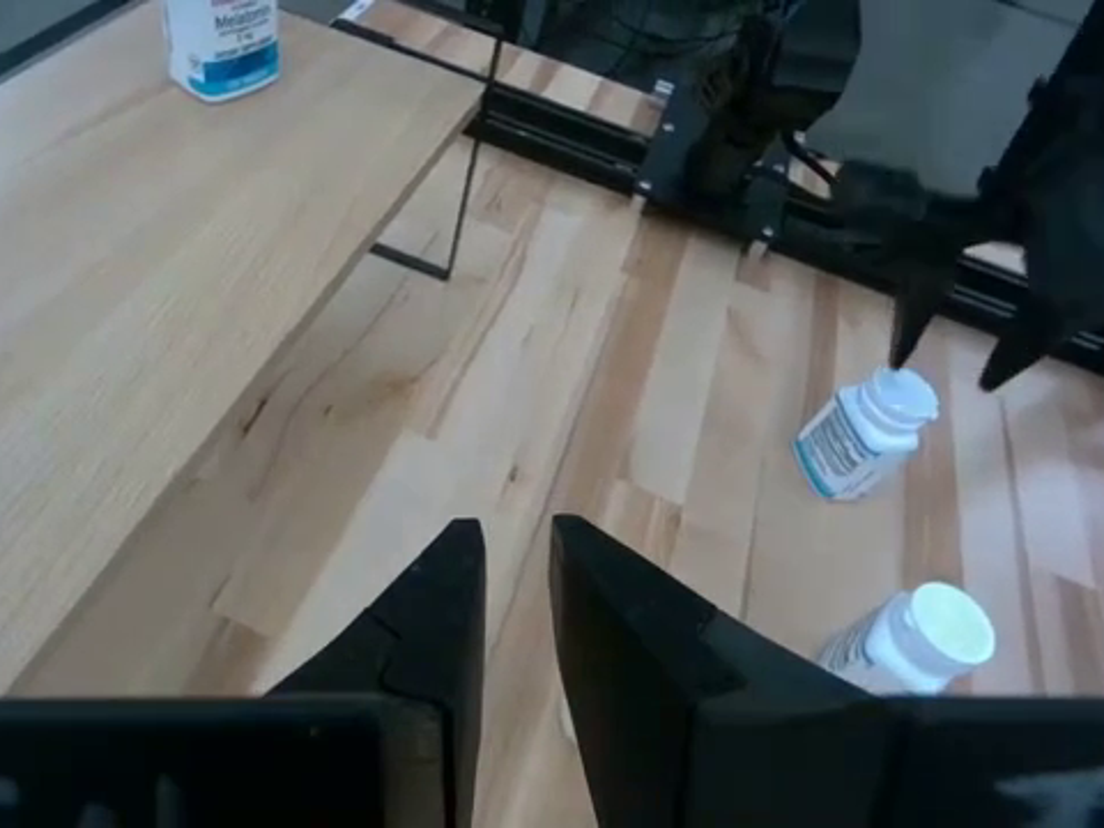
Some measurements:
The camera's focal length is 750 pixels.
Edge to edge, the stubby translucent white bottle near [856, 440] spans 2 inches.
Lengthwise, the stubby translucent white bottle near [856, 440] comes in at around 4 inches.
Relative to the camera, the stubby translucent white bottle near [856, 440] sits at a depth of 17 inches.
